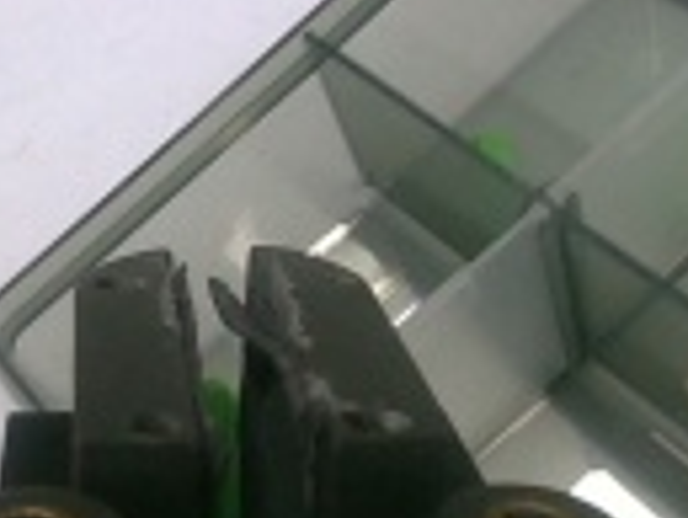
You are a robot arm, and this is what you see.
The distance between the camera and the spot at (626,157) comes out to 6.0 in.
In camera coordinates, the spot at (637,248) has a depth of 6.8 in.
In this image, the depth of the spot at (680,178) is roughly 6.6 in.
